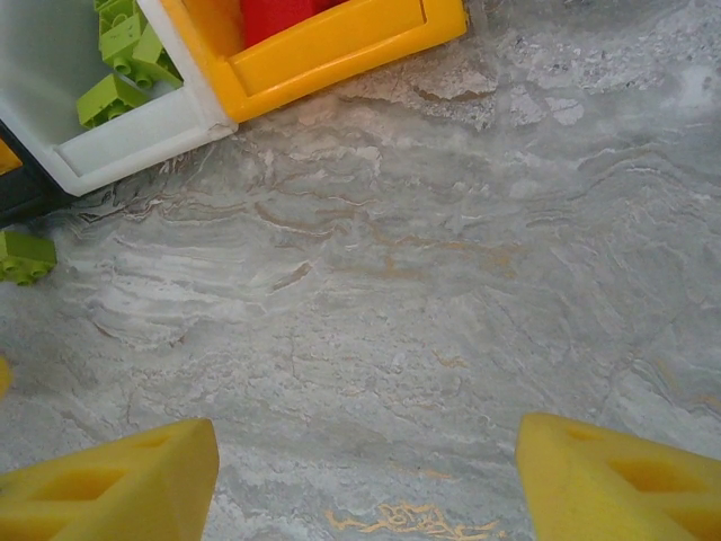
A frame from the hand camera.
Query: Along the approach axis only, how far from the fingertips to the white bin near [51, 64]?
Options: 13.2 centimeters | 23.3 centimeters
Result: 23.3 centimeters
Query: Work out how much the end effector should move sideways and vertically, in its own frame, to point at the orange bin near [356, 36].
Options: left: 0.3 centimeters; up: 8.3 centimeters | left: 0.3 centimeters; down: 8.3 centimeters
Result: left: 0.3 centimeters; up: 8.3 centimeters
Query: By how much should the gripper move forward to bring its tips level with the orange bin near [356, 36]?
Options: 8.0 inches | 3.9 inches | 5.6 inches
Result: 5.6 inches
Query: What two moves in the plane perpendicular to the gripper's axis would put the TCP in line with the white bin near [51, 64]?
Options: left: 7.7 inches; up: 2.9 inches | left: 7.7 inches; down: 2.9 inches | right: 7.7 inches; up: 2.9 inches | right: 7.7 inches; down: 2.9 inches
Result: left: 7.7 inches; up: 2.9 inches
